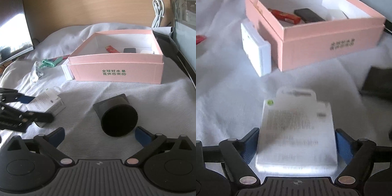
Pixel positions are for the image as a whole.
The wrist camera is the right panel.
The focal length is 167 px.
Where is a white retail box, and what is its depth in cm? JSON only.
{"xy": [296, 129], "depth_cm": 13.0}
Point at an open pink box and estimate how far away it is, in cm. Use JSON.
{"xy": [332, 44], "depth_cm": 22.6}
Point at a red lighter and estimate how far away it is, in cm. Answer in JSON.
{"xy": [284, 15], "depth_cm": 30.9}
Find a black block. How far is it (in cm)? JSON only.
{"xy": [308, 14], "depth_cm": 33.0}
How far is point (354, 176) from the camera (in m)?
0.06
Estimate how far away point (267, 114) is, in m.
0.14
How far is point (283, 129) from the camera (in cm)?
12.9
